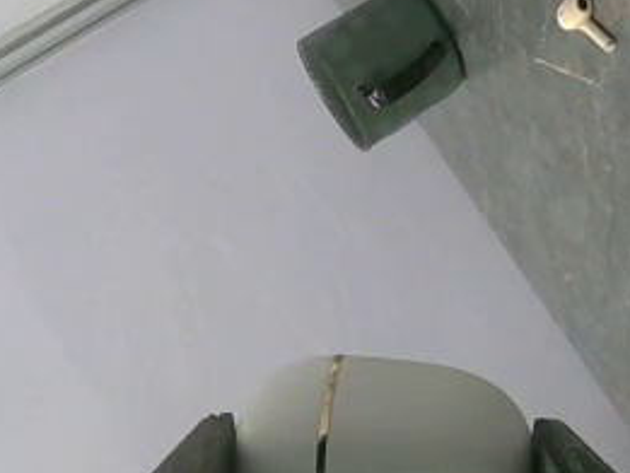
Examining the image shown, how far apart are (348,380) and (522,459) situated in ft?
0.091

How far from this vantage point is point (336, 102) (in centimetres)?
69.2

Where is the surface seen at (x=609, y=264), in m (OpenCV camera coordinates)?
(0.197, 0.018, 0.612)

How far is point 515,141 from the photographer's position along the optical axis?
2.140 ft

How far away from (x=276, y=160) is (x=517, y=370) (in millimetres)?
319

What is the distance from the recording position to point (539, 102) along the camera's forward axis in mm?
563

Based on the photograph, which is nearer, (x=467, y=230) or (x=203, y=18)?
(x=467, y=230)

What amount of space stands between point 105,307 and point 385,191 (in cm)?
29.9

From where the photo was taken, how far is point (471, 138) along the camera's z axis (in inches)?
29.50

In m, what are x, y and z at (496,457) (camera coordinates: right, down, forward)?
(0.026, 0.032, 0.132)

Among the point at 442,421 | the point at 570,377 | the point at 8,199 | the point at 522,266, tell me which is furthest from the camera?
the point at 8,199

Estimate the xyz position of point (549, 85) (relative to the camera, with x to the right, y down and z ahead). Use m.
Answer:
(0.134, -0.085, 0.531)

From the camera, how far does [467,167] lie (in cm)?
81.8

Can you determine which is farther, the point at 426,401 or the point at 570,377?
the point at 570,377

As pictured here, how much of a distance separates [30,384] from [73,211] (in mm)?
176

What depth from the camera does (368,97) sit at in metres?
0.619

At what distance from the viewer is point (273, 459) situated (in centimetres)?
13.5

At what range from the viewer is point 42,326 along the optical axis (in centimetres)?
94.6

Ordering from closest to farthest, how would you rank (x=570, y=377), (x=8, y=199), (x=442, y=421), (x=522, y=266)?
1. (x=442, y=421)
2. (x=522, y=266)
3. (x=570, y=377)
4. (x=8, y=199)

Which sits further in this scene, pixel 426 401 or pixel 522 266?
pixel 522 266

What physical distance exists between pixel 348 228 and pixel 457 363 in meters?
0.172

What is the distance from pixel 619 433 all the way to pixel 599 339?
20.2cm

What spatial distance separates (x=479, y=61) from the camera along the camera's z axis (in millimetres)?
621
